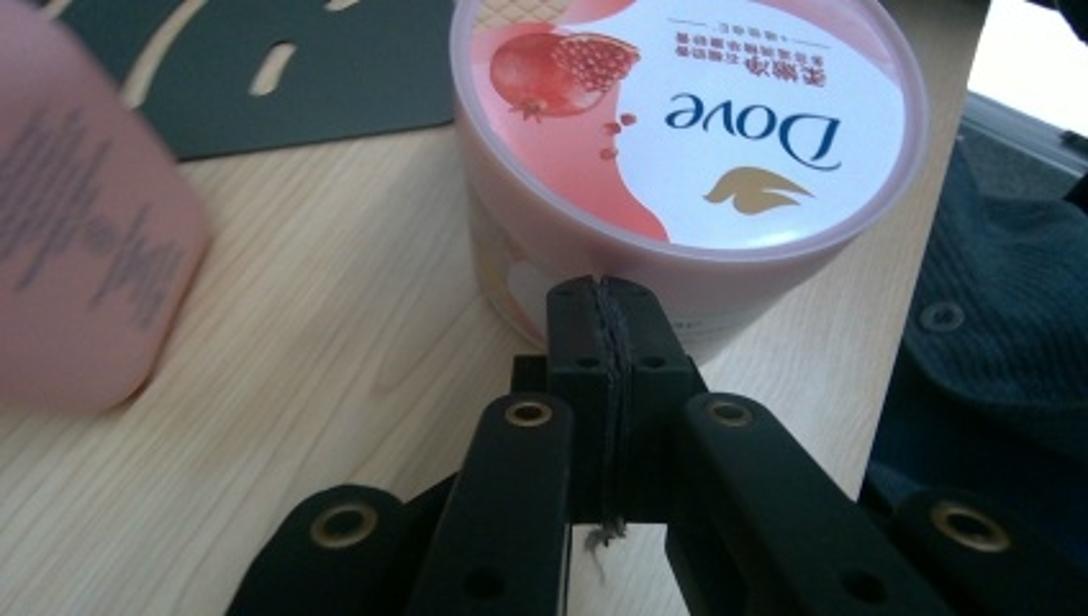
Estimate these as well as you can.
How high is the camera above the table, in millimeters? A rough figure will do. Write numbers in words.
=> one hundred forty-eight millimetres
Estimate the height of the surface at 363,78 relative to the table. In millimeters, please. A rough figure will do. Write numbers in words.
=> zero millimetres
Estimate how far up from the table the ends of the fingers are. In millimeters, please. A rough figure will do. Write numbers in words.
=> forty-three millimetres
